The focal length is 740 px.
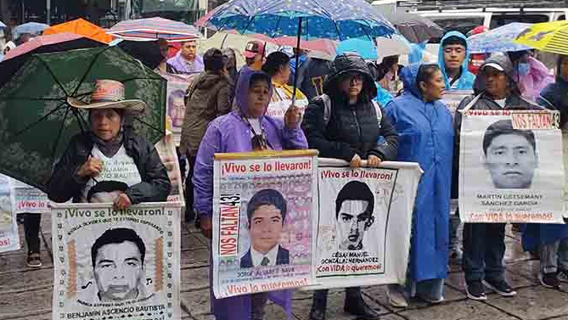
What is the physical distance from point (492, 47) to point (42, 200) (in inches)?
159

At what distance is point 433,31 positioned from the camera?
390 inches

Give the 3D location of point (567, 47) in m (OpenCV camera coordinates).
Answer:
(1.78, -0.71, 4.84)

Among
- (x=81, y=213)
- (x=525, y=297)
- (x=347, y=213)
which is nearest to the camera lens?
(x=81, y=213)

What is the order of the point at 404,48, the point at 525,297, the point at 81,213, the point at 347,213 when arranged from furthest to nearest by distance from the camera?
the point at 404,48
the point at 525,297
the point at 347,213
the point at 81,213

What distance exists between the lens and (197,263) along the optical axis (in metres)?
5.87

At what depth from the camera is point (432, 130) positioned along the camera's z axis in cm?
480

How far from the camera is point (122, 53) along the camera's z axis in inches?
149

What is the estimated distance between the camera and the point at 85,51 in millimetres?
3721

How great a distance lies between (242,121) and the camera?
4161 millimetres

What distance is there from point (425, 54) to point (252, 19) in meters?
3.45

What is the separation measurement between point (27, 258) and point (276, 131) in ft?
8.60

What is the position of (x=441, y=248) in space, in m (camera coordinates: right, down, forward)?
(1.02, 0.57, 4.97)

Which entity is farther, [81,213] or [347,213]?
[347,213]

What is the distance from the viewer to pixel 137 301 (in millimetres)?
3660

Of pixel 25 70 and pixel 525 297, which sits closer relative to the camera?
pixel 25 70

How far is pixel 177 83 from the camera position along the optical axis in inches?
286

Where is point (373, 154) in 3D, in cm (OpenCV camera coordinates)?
(52, -4, 446)

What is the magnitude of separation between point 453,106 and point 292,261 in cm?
253

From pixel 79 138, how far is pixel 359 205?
179 centimetres

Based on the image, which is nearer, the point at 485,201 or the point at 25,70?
the point at 25,70

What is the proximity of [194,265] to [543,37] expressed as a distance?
3.02 meters

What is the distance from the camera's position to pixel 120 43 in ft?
19.2
